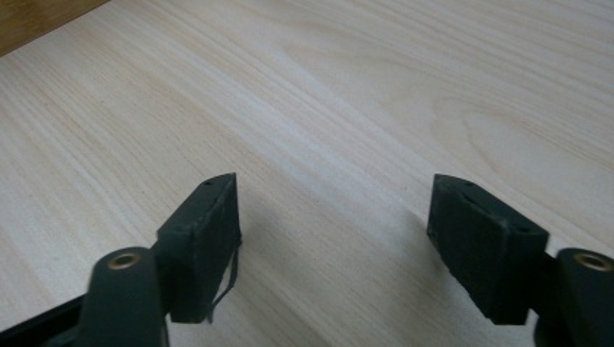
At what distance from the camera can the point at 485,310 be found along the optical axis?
2.66 inches

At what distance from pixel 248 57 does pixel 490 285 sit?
13.6cm

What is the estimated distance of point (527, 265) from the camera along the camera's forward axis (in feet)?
0.203

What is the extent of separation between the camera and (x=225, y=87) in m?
0.143

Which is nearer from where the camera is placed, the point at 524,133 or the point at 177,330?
the point at 177,330

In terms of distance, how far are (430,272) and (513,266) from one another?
4.1 centimetres

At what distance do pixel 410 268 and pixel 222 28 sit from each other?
0.146m

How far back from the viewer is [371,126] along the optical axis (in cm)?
13.1

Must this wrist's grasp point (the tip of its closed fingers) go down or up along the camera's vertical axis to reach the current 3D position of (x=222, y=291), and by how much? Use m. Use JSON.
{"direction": "down", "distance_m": 0.031}

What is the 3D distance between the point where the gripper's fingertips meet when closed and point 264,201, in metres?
0.024

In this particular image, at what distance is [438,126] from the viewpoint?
13.0 cm

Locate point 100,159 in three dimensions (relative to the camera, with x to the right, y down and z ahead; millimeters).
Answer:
(-82, -5, 124)

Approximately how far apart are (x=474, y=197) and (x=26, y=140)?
0.166 metres

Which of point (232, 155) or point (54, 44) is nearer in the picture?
point (232, 155)

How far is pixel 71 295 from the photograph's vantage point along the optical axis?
0.099 metres

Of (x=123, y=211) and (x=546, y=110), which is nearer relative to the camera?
(x=123, y=211)

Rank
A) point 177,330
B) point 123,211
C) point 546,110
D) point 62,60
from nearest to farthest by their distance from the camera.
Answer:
1. point 177,330
2. point 123,211
3. point 546,110
4. point 62,60

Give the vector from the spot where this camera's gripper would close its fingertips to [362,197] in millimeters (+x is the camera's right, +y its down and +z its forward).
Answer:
(12, 2, 2)

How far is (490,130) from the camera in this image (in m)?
0.128

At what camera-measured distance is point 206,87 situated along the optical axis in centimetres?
14.3

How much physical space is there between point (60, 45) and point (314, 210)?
15.8 cm

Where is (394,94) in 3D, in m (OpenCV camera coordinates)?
(0.039, -0.035, 0.139)

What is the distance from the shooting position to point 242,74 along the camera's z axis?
14.7 centimetres

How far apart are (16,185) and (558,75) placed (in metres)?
0.233

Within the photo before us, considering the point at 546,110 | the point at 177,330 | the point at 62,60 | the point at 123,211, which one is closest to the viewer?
the point at 177,330

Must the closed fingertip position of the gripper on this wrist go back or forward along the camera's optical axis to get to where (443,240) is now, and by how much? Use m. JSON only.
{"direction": "back", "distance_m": 0.029}

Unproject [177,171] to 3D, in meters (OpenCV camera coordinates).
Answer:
(-0.050, -0.001, 0.121)
